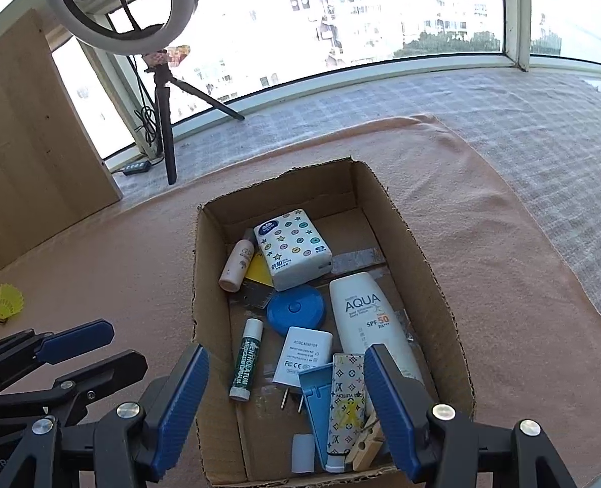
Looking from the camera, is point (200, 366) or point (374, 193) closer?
point (200, 366)

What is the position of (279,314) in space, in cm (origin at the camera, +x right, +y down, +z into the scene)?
(-1.7, 5.9, 25.7)

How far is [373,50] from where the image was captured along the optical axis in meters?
0.56

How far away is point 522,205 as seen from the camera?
0.957 ft

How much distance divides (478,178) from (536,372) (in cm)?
23.4

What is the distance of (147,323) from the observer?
303 mm

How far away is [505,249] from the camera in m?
0.27

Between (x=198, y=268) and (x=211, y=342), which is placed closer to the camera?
(x=211, y=342)

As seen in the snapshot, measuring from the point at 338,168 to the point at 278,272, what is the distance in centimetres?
12.2

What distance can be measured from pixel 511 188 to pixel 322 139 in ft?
0.88

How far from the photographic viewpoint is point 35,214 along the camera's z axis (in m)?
0.45

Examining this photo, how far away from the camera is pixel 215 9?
45.2 centimetres

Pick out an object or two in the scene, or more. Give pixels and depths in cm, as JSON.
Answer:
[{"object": "patterned tube", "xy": [347, 404], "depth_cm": 17.7}, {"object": "clothespin", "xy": [367, 447], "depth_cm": 15.5}, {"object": "AQUA bottle", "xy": [367, 323], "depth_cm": 21.7}, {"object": "cardboard box", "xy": [446, 323], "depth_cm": 18.3}, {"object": "white adapter", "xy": [301, 355], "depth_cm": 21.4}]

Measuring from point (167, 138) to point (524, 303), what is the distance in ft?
1.69

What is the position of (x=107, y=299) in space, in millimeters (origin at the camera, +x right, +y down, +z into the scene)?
(-245, 66, 340)

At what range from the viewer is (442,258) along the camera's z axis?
0.28 m

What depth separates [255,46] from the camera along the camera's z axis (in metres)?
0.52

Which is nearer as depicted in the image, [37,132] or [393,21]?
[37,132]
